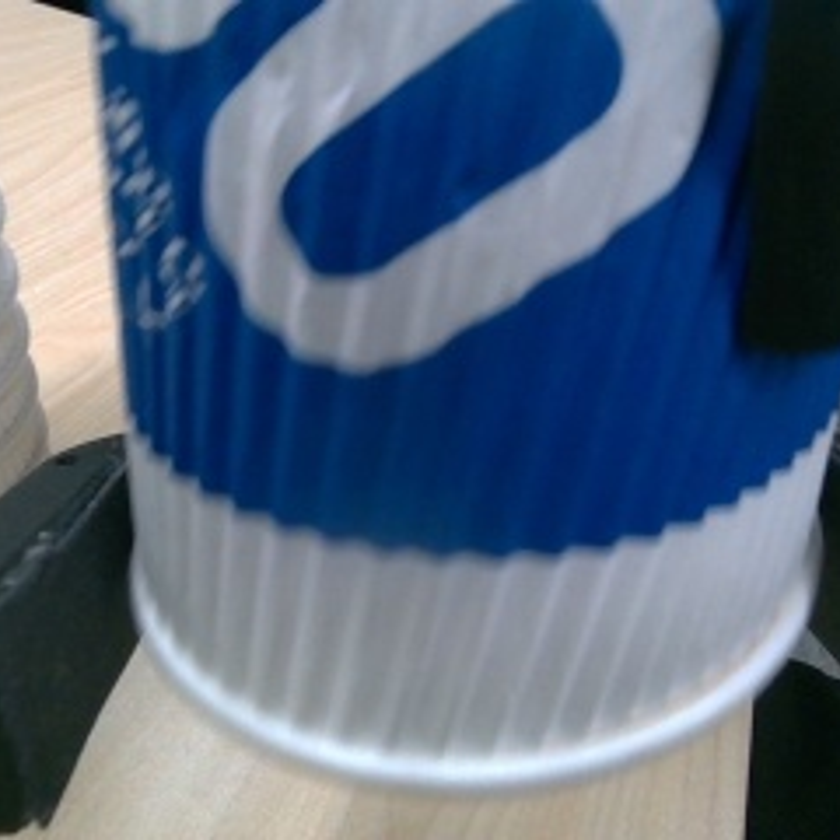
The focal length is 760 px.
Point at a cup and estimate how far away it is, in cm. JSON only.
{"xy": [481, 460], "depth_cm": 5.0}
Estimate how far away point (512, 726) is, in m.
0.065
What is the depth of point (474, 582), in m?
0.060
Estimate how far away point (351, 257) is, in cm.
4.7
